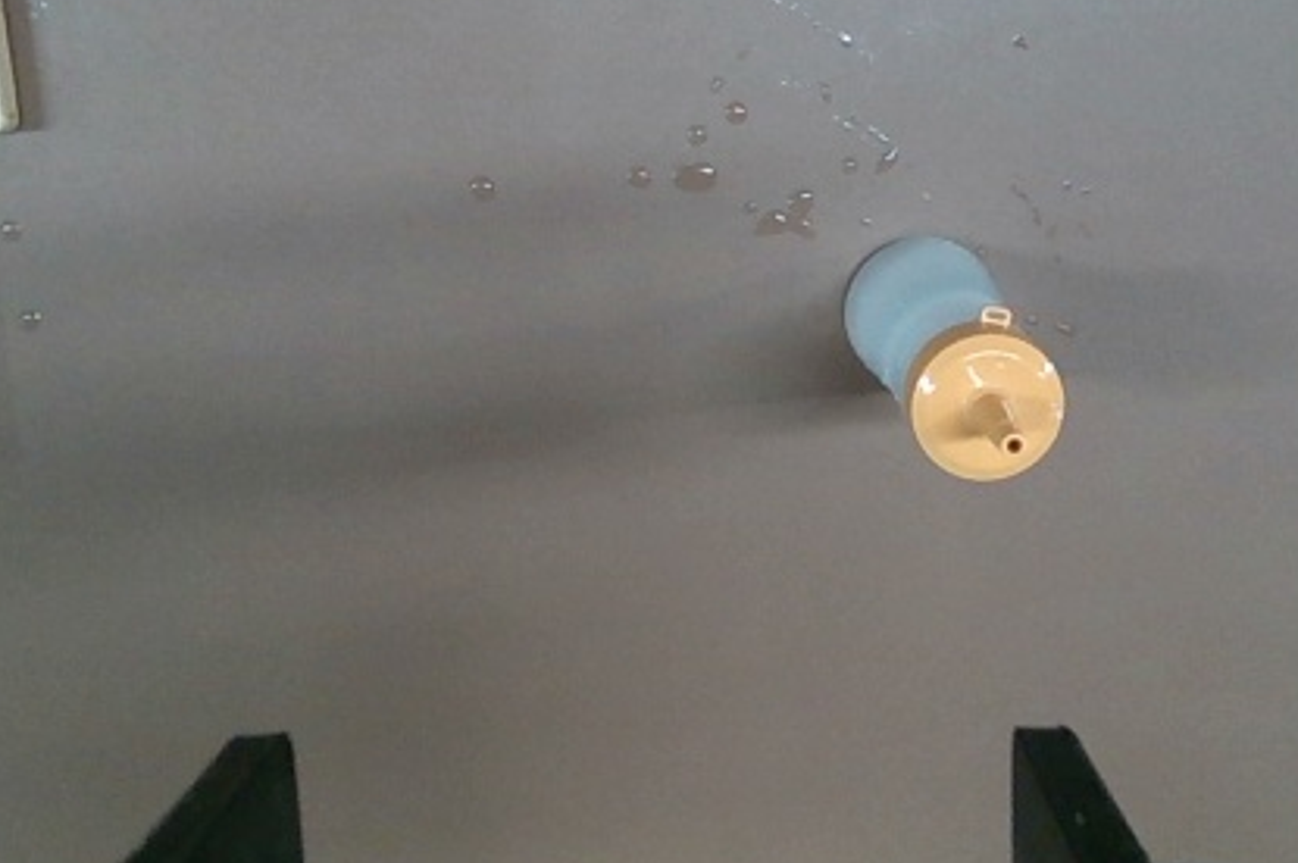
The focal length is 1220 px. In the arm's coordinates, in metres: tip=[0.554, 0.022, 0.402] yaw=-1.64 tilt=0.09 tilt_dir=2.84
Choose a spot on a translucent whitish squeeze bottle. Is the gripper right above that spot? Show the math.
Translucent whitish squeeze bottle: at (930, 323)
Going straight down, the gripper lands at: (725, 254)
Offset right in the image ~ 0.080 m
Offset up in the image ~ -0.010 m
Image right, in the arm's axes = (cos(yaw), sin(yaw)) = (cos(-1.64), sin(-1.64)) = (-0.069, -0.998)
Image up, in the arm's axes = (-sin(yaw), cos(yaw)) = (0.998, -0.069)
Move = offset right * image right + offset up * image up = 0.080 * (-0.069, -0.998) + (-0.010) * (0.998, -0.069) = (-0.016, -0.079) m
Goal = tip + move = (0.554, 0.022) + (-0.016, -0.079) = (0.538, -0.057) m
Length of the move = sqrt((-0.016)**2 + (-0.079)**2) = 0.081 m
Lined up (within 0.02 m)? 0.081 >= 0.02, so no
